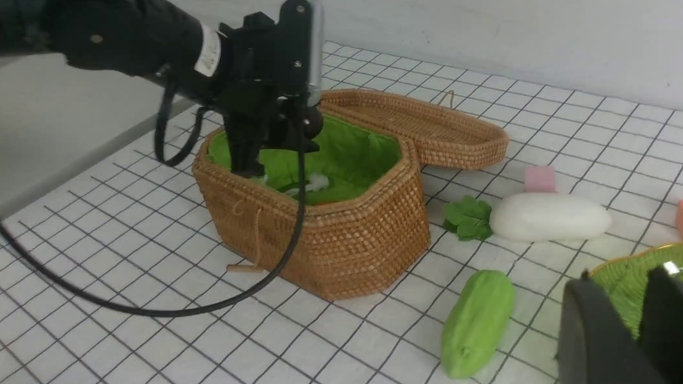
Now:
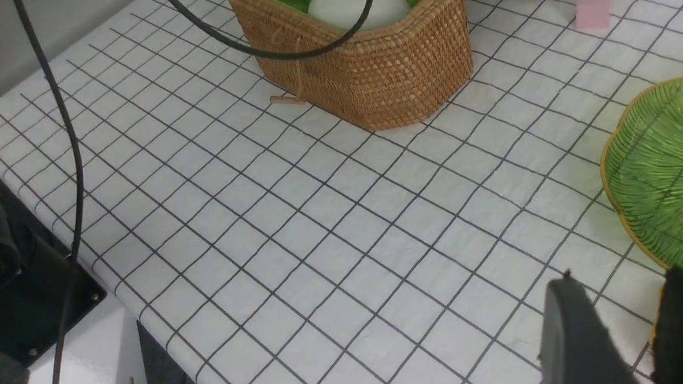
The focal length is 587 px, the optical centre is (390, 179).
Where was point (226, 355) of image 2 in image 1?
out of view
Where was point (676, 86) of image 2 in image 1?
[625, 264]
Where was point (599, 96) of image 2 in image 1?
[553, 271]
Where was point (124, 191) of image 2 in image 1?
[64, 363]
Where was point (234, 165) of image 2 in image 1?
[184, 336]
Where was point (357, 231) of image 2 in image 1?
out of view
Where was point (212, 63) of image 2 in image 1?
[169, 228]
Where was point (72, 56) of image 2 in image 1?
[24, 217]
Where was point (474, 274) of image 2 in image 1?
out of view
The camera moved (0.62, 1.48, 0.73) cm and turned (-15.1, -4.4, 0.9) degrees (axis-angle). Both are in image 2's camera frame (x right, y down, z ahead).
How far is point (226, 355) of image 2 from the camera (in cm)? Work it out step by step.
In image 1: out of view, so can't triangulate
Estimated depth ≈ 51.0 cm
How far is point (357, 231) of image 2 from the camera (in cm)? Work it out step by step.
In image 1: out of view, so can't triangulate
Estimated depth ≈ 56.2 cm
